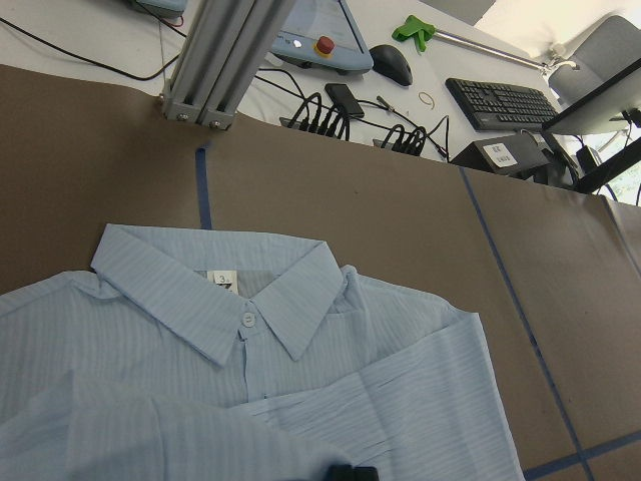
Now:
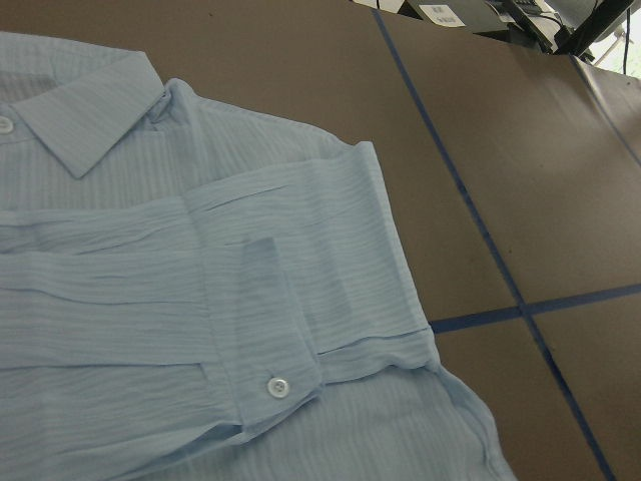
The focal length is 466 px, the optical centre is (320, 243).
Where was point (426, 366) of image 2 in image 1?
out of view
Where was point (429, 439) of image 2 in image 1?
out of view
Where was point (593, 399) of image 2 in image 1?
out of view
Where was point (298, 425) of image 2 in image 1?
out of view
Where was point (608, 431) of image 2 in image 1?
out of view
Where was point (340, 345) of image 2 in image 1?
out of view
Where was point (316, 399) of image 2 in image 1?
out of view
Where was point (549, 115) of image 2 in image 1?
[588, 259]
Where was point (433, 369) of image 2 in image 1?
out of view
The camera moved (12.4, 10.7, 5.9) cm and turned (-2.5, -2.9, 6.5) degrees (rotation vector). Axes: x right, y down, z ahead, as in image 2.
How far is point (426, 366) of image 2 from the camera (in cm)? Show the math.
In image 1: out of view, so can't triangulate
Estimated depth ≈ 31.9 cm
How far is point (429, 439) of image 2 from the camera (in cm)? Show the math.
In image 1: out of view, so can't triangulate
Estimated depth ≈ 29.4 cm
